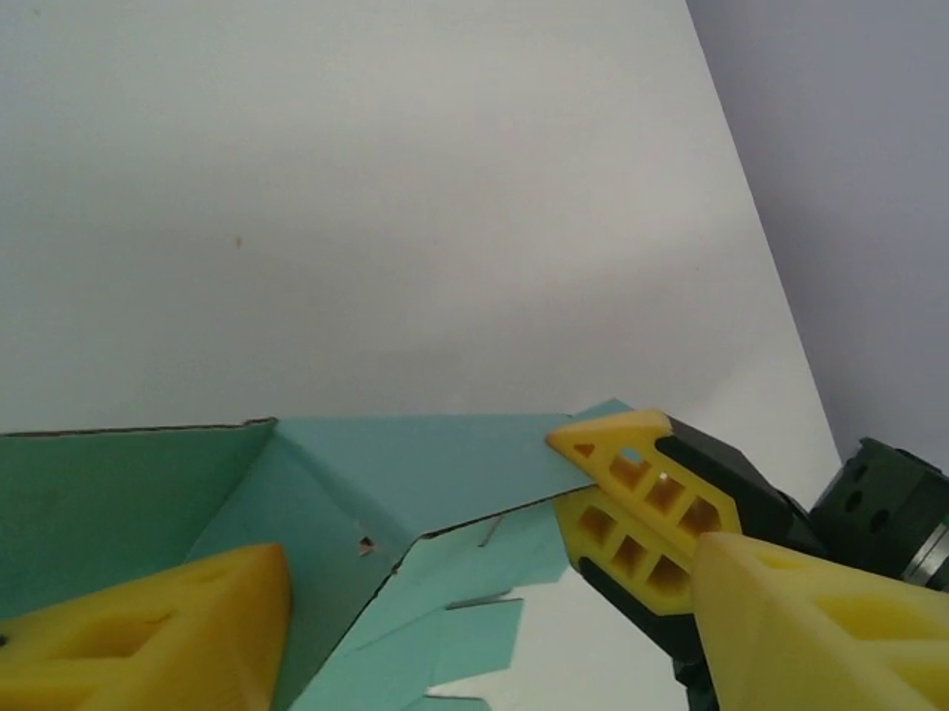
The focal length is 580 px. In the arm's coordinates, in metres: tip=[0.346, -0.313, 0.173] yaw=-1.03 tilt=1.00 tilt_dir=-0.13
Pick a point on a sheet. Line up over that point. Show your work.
Sheet: pixel (432, 474)
Going straight down, the gripper lands at: (169, 536)
Gap right in the picture: about 0.005 m
Gap up in the picture: about 0.016 m
Picture right, in the arm's axes = (cos(yaw), sin(yaw)) = (cos(-1.03), sin(-1.03)) = (0.515, -0.857)
Picture up, in the arm's axes = (-sin(yaw), cos(yaw)) = (0.857, 0.515)
Move = gap right * picture right + gap up * picture up = 0.005 * (0.515, -0.857) + 0.016 * (0.857, 0.515) = (0.016, 0.004) m
New position = tip + move = (0.346, -0.313) + (0.016, 0.004) = (0.362, -0.309) m
Distance to move = sqrt(0.016^2 + 0.004^2) = 0.016 m
Lined up before moving (within 0.02 m)? 0.016 < 0.02, so yes
